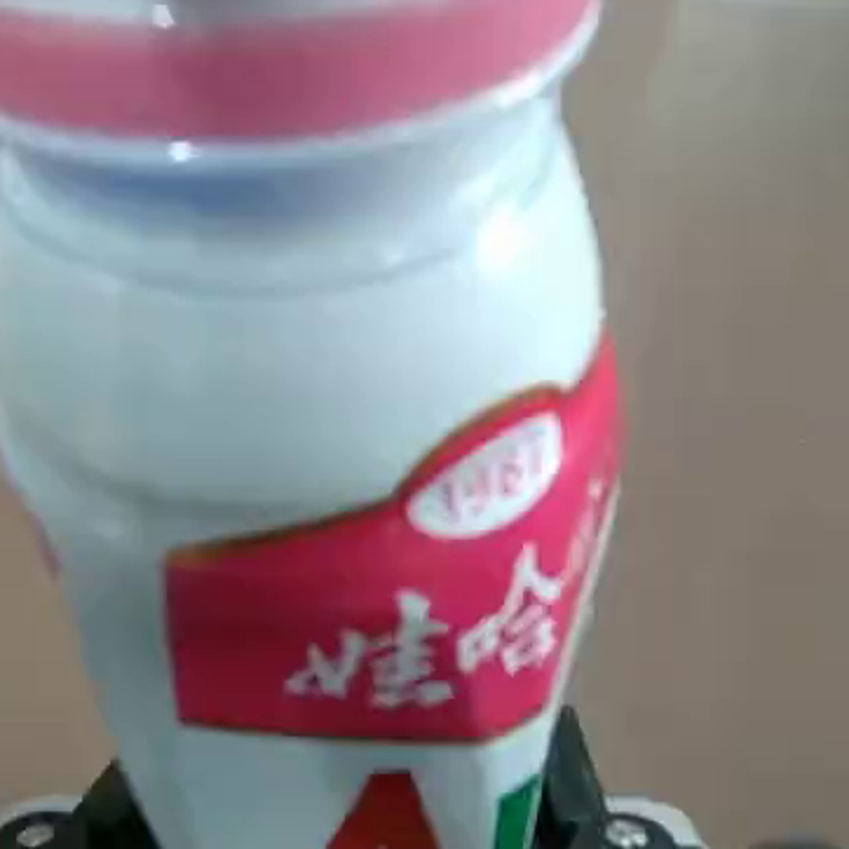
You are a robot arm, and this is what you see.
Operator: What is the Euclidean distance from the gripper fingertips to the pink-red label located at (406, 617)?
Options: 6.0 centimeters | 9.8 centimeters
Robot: 9.8 centimeters
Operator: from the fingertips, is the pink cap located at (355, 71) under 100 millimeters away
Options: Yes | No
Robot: No
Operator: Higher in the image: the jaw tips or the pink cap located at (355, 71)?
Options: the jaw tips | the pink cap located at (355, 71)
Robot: the pink cap located at (355, 71)
